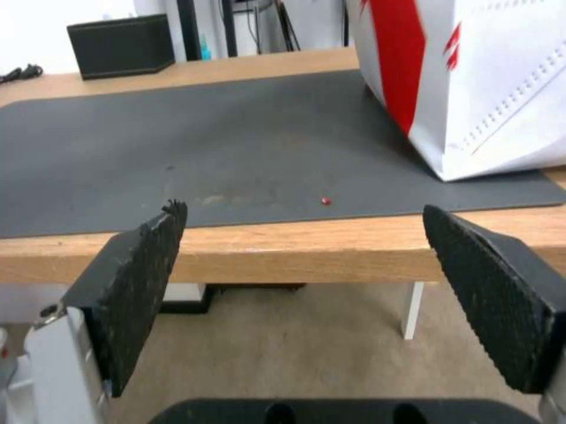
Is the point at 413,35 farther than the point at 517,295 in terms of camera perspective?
Yes

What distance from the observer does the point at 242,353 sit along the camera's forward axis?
1.07 m

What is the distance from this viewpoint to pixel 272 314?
3.872 feet

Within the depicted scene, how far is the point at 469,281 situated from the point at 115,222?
25.9 centimetres

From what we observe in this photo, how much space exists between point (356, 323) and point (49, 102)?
1047 millimetres

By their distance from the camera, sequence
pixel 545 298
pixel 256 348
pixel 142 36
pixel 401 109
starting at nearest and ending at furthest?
pixel 545 298, pixel 401 109, pixel 142 36, pixel 256 348

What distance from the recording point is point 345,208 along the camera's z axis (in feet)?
0.77

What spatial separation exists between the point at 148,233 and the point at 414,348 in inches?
43.81

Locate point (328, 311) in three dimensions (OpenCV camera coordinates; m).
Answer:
(0.182, 0.311, 1.158)

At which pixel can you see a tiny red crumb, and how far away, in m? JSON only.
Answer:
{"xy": [325, 201], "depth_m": 0.242}

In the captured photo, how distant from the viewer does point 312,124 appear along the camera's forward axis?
366 millimetres

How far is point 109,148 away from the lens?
368 millimetres

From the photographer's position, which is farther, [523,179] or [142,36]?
[142,36]

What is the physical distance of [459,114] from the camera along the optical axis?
0.720 feet

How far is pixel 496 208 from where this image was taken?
22.0 cm

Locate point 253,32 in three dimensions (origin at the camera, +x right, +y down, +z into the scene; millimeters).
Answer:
(-190, -844, 1814)

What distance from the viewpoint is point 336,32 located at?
106.22 inches

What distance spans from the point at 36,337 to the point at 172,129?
1.192 ft
